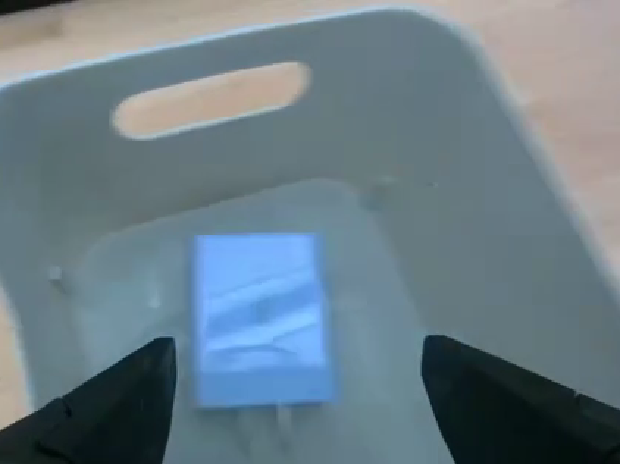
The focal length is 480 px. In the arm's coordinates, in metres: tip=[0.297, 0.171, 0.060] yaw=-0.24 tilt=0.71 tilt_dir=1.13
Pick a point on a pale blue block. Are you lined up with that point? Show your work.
Pale blue block: at (262, 320)
Spot straight below the gripper: (265, 374)
Offset right in the picture ≈ -0.002 m
Offset up in the picture ≈ 0.016 m
Picture right, in the arm's axes = (cos(yaw), sin(yaw)) = (cos(-0.24), sin(-0.24)) = (0.971, -0.238)
Picture up, in the arm's axes = (-sin(yaw), cos(yaw)) = (0.238, 0.971)
Move = offset right · picture right + offset up · picture up = -0.002 · (0.971, -0.238) + 0.016 · (0.238, 0.971) = (0.002, 0.016) m
Target = tip + move = (0.297, 0.171) + (0.002, 0.016) = (0.299, 0.187) m
Length of the move = √(0.002² + 0.016²) = 0.016 m
Lined up (within 0.02 m)? 0.016 < 0.02, so yes
